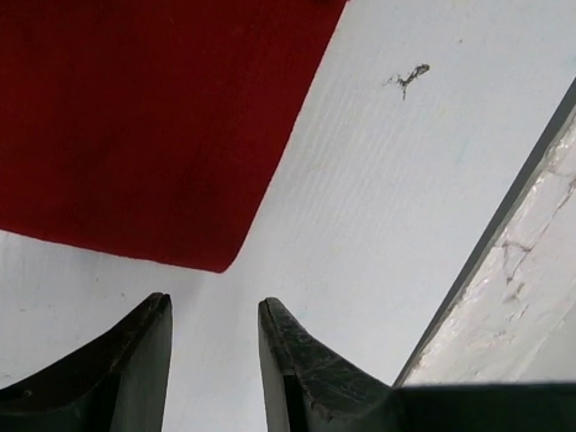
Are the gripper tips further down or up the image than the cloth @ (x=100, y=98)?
down
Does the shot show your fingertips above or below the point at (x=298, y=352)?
above
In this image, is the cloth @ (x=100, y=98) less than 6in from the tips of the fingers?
yes
